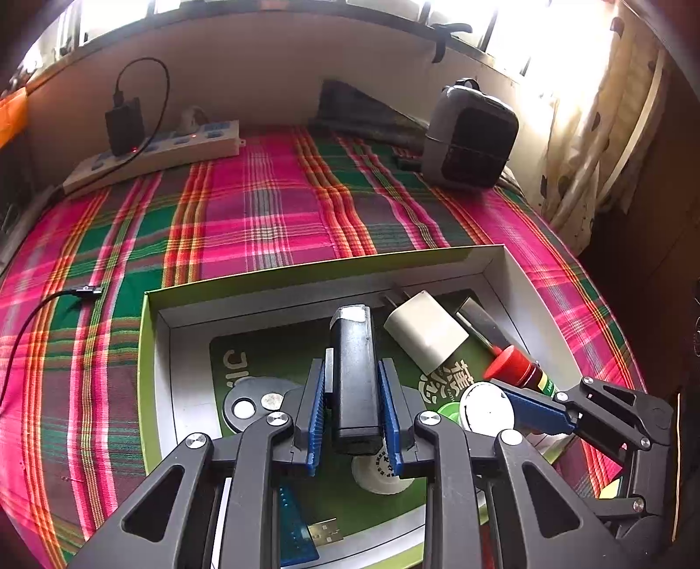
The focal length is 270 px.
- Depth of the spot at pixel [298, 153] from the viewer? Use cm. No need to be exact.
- 29 cm
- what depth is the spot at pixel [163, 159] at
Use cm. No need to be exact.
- 23 cm
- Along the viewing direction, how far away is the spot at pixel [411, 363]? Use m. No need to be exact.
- 0.15 m
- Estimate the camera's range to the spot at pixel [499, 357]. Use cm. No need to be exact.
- 14 cm
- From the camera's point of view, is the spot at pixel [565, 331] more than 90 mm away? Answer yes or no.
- Yes
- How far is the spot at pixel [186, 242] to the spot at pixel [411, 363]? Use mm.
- 180 mm
